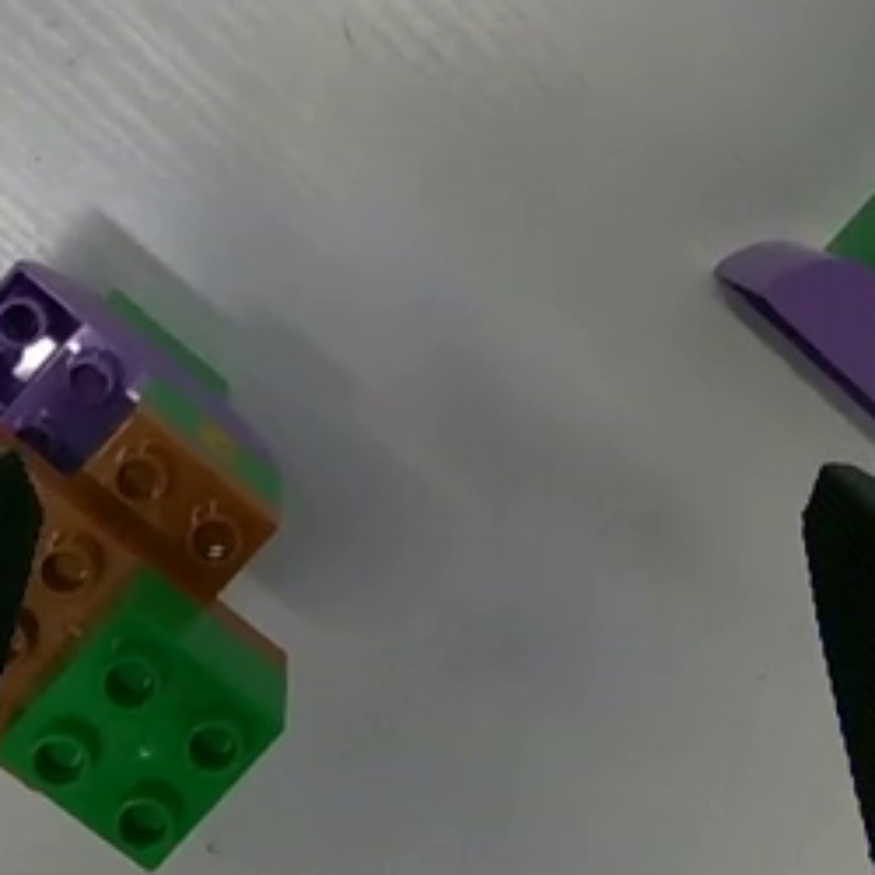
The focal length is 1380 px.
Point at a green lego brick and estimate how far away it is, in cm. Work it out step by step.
Position in the image: (166, 705)
Edges: (74, 814), (227, 631)
Size in the image = √((227 − 74)² + (814 − 631)²) = 239 px
Actual size ≈ 3.5 cm
Distance from the camera = focal length × actual size ÷ size in the image = 1380 × 3.5 ÷ 239 = 20.2 cm
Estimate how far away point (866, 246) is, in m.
0.286
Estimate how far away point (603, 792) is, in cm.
32.0
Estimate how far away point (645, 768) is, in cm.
32.0
